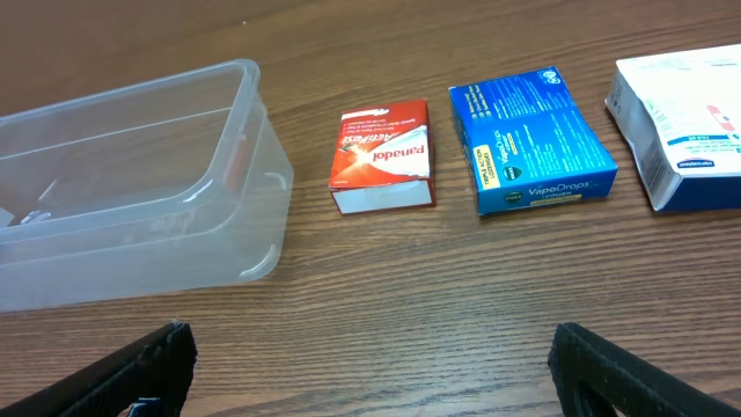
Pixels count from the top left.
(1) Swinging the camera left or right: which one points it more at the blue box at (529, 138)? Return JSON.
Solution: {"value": "right"}
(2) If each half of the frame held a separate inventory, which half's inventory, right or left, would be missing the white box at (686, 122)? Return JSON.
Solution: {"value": "left"}
